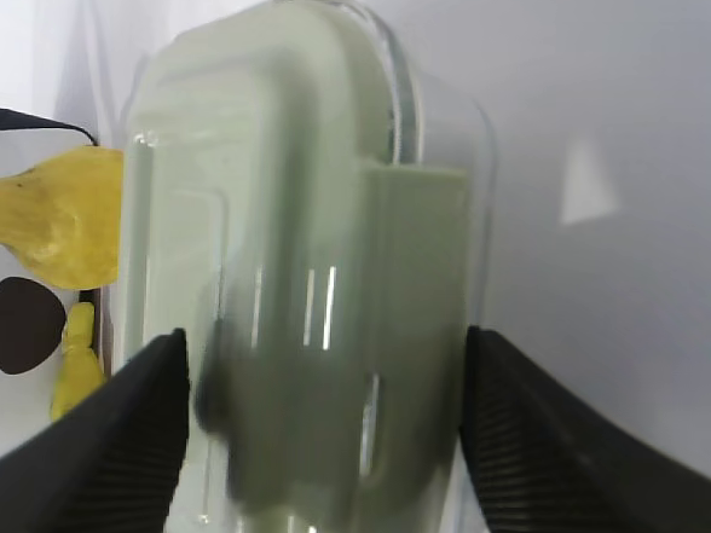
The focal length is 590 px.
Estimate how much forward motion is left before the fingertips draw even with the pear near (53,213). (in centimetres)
14.6 cm.
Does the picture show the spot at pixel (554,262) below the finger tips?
No.
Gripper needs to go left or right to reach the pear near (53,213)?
Left.
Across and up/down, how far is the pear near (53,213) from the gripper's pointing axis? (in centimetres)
11.4 cm left; 2.3 cm down.
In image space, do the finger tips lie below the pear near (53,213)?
Yes.
